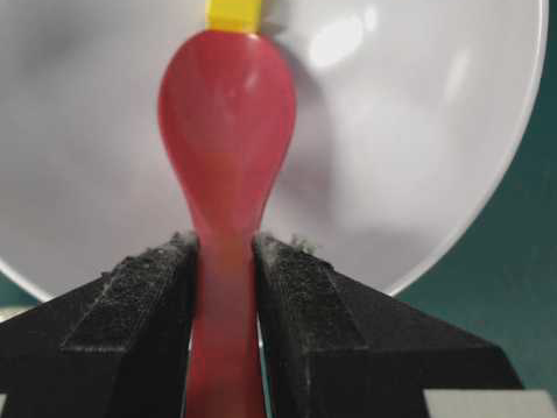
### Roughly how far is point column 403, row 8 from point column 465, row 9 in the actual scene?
2.3cm

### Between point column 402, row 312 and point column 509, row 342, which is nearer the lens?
point column 402, row 312

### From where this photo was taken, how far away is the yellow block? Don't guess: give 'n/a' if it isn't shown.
20.9cm

